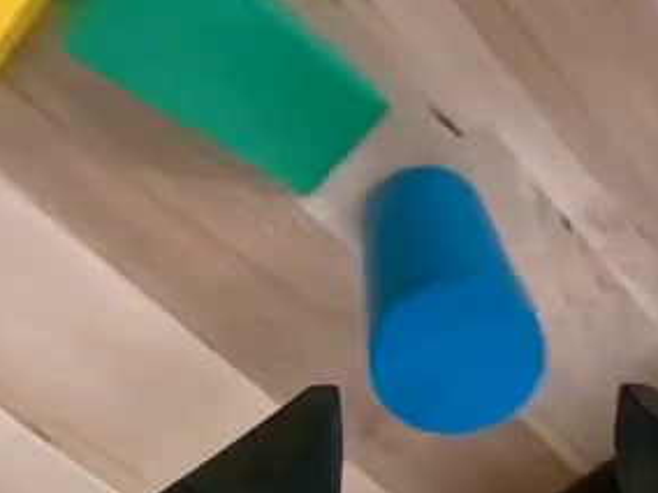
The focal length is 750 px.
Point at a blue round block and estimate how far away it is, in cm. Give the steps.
Pixel: (450, 308)
Endpoints: (367, 304), (529, 296)
Size in the image = √((529 - 367)² + (304 - 296)²) = 162 px
True size ≈ 2.8 cm
Distance = focal length × true size / size in the image = 750 × 2.8 / 162 = 13.0 cm
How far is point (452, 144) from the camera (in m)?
0.18
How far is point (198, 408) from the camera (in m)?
0.20
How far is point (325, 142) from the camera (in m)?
0.15
